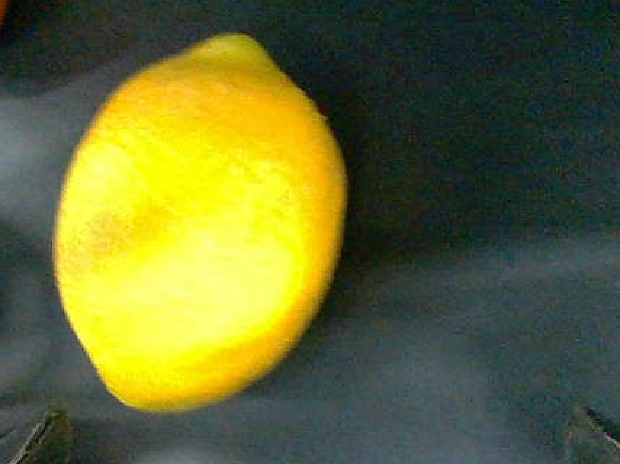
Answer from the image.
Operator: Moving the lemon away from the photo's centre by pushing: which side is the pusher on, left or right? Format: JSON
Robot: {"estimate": "right"}
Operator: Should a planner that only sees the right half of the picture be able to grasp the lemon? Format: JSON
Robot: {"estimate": "no"}
